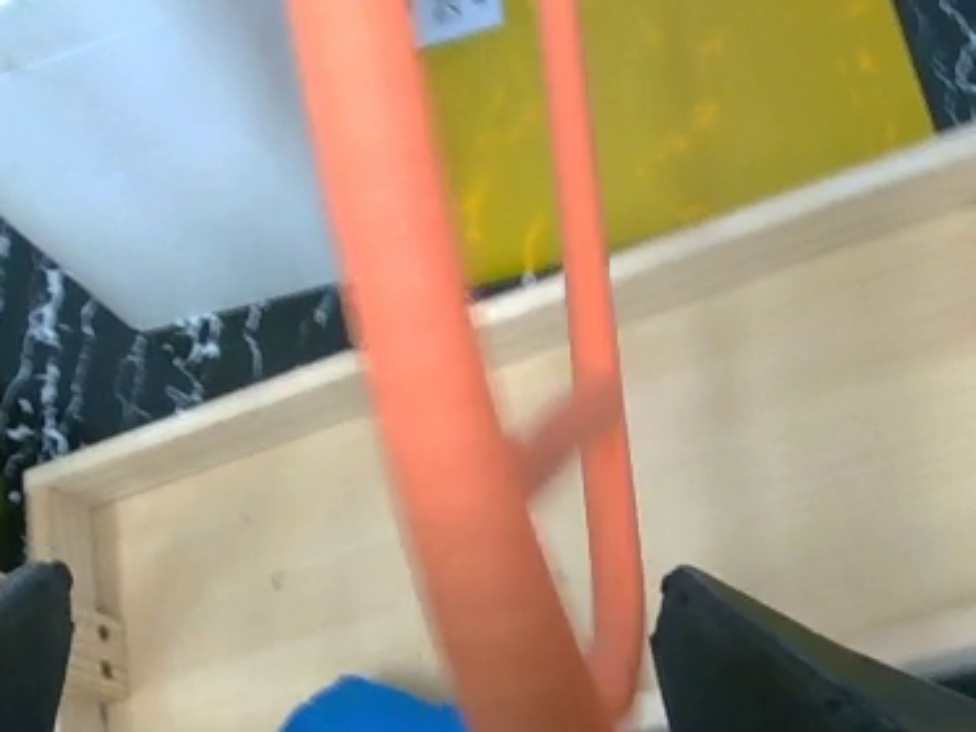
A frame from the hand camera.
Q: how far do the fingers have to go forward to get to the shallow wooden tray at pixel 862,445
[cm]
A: Estimated 24.6 cm.
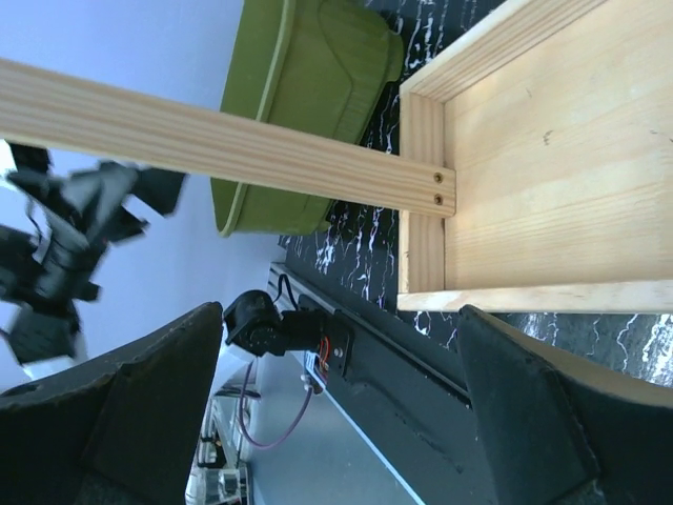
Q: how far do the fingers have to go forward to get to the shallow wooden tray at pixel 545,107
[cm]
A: Estimated 22.1 cm.
